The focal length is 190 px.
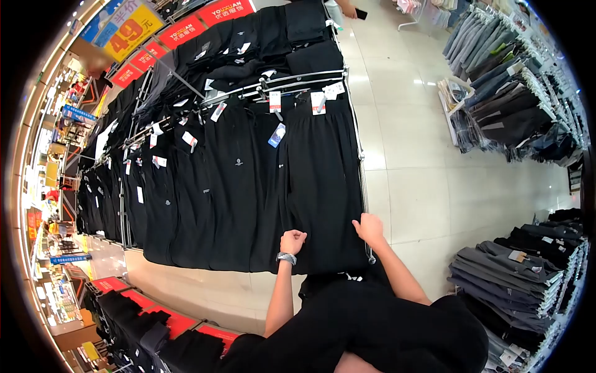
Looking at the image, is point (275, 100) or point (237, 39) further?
point (237, 39)

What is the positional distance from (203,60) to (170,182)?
0.68m

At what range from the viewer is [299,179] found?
68.1 centimetres

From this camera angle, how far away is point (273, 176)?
2.528 ft

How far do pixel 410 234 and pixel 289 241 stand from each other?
127.5 centimetres

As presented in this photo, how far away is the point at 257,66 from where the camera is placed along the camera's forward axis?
698 mm

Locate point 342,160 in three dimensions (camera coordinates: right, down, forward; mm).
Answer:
(128, -112, 642)

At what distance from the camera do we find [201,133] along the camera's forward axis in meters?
0.78

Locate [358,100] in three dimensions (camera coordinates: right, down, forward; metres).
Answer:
(0.506, -0.878, 1.595)

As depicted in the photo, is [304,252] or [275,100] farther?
[275,100]

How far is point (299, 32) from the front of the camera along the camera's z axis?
72.9cm

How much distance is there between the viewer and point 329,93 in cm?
64.1

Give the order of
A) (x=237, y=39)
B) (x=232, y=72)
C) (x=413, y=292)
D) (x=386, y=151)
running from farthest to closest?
1. (x=386, y=151)
2. (x=237, y=39)
3. (x=232, y=72)
4. (x=413, y=292)

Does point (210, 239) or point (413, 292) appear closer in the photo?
point (413, 292)

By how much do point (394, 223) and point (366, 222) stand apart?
1.04m

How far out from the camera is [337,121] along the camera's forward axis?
643 mm

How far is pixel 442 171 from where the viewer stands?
4.668ft

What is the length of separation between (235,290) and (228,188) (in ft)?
4.26

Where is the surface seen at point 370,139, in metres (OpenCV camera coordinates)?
(0.558, -0.458, 1.515)

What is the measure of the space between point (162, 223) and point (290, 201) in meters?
0.72

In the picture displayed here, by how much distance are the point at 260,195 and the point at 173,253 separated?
54.2cm

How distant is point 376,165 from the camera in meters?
1.47

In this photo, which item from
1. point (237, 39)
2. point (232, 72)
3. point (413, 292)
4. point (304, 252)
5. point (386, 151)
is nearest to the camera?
point (413, 292)
